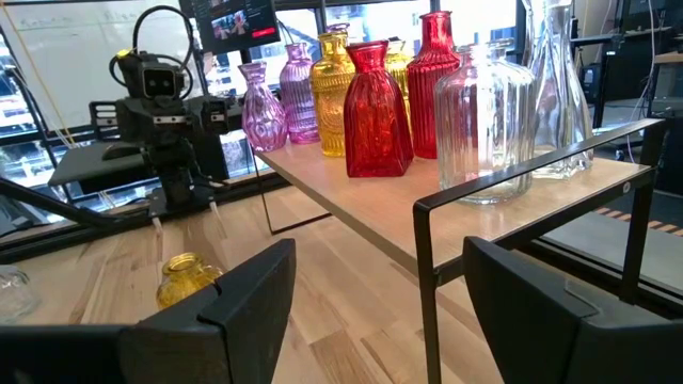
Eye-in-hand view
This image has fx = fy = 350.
What's the spacing between the jaw tips and the yellow vase at [333, 69] in m?
=> about 0.290 m
Forward distance along the approach axis, fingertips to the red vase at [376, 121] in m?
=> about 0.197 m
